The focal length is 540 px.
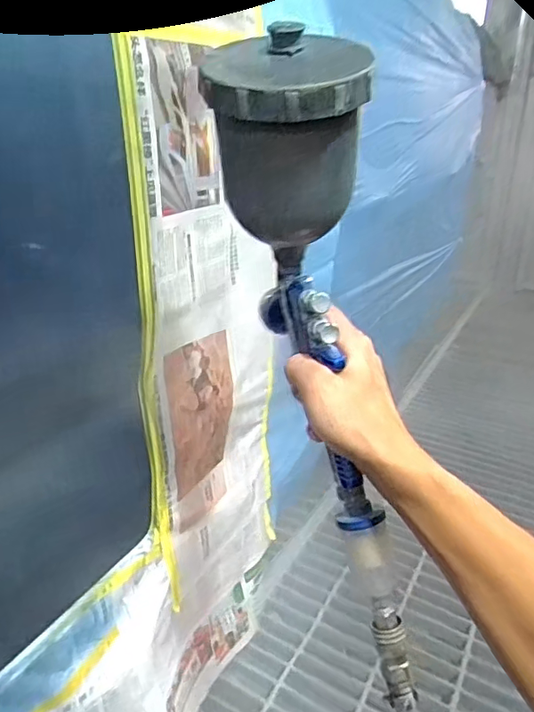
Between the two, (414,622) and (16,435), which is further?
(414,622)

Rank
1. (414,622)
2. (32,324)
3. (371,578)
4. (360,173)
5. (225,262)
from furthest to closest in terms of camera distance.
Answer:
1. (360,173)
2. (414,622)
3. (225,262)
4. (32,324)
5. (371,578)

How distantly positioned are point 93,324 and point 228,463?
12.71 inches

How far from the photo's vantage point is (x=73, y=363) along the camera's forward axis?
570 mm

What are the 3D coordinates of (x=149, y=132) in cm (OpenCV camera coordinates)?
(-11.3, -21.4, 52.0)

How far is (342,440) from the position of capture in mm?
359

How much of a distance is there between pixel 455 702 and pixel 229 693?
0.39m

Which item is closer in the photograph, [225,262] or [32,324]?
[32,324]

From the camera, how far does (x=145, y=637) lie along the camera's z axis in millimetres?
683

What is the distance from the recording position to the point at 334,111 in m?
0.30

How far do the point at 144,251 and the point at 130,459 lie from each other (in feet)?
0.76

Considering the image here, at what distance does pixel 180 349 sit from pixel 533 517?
3.515 ft

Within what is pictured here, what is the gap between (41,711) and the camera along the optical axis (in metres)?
0.55

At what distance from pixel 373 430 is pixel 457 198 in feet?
4.75

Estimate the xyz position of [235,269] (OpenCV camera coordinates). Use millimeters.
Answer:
(-40, -111, 695)

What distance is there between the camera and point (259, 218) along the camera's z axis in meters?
0.35

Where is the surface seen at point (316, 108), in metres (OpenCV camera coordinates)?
(0.027, -0.135, 0.295)

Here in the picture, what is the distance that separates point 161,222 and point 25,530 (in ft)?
1.11

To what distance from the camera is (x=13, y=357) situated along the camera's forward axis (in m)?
0.56

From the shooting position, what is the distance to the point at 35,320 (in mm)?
564

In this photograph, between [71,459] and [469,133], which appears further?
[469,133]

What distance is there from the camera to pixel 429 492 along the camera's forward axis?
339 millimetres

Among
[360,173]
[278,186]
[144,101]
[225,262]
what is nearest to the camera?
[278,186]
